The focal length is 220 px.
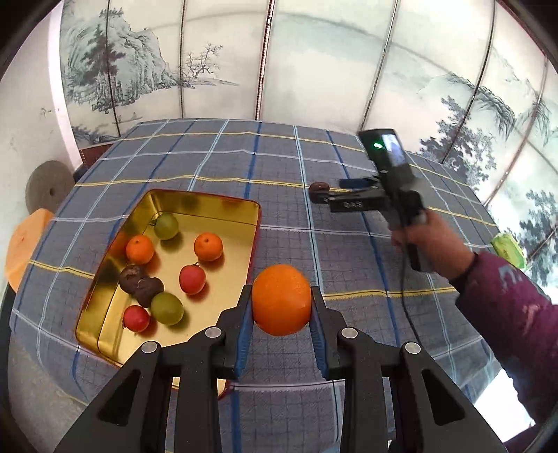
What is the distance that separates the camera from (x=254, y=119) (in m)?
0.888

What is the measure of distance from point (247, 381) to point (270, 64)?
3.235 feet

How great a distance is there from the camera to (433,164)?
641mm

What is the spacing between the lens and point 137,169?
0.376 meters

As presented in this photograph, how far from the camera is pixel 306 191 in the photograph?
1.267ft

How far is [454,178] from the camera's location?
610 mm

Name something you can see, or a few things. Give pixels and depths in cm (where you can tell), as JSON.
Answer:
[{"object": "grey disc", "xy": [49, 181]}, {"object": "gold-lined red tin", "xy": [210, 204], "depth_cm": 28.8}, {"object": "orange stool", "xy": [24, 244]}, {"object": "blue plaid cloth", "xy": [313, 244], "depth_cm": 30.9}, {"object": "green packet", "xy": [507, 248]}]

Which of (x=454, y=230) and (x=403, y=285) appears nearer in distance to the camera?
(x=403, y=285)

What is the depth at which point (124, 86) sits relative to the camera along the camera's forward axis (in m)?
0.763

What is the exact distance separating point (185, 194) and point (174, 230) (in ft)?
0.170

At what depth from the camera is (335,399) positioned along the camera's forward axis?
0.564ft

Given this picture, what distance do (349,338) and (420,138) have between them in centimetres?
113.8

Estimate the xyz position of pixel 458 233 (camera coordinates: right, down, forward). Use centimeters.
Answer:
(43.2, -0.4, 38.7)

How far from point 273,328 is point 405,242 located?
0.230m

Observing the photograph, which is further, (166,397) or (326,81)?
(326,81)

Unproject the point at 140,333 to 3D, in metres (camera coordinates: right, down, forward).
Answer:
(-0.161, 0.113, 0.191)

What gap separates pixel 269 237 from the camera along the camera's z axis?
30.7 cm

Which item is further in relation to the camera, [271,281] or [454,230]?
[454,230]
